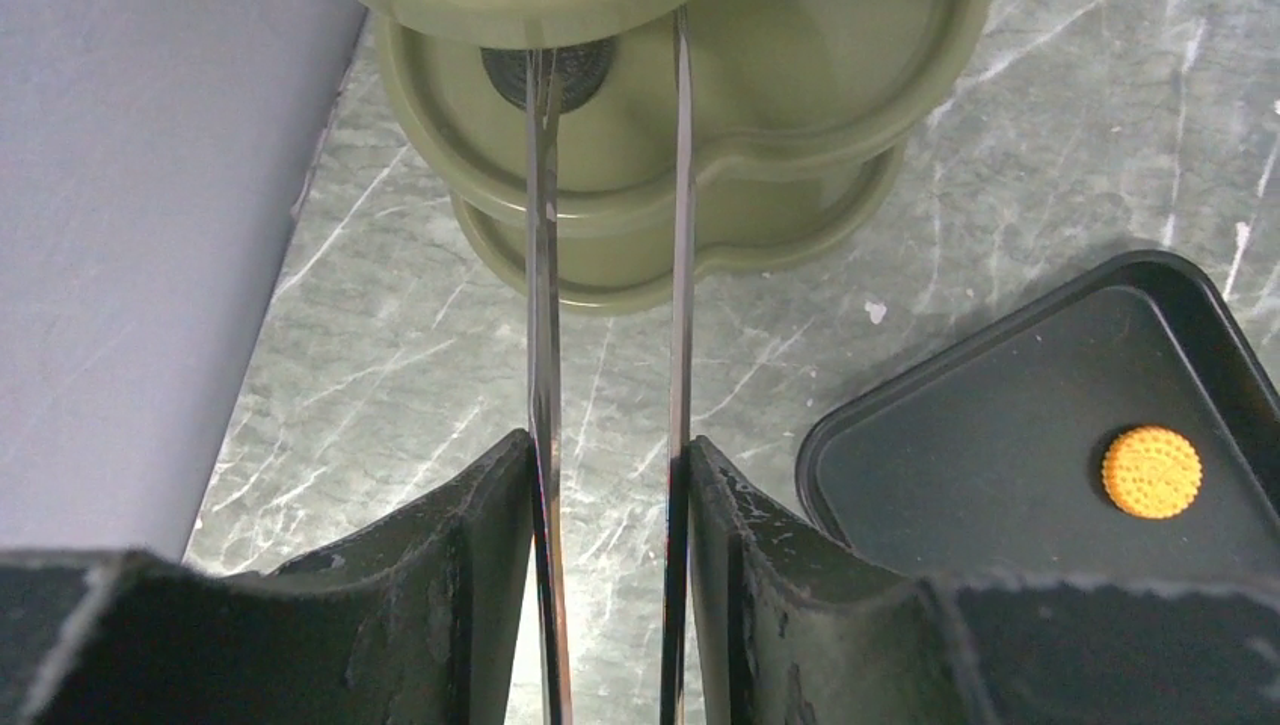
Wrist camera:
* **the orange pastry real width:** 4.9 centimeters
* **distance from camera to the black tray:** 35.5 centimeters
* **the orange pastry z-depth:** 34.1 centimeters
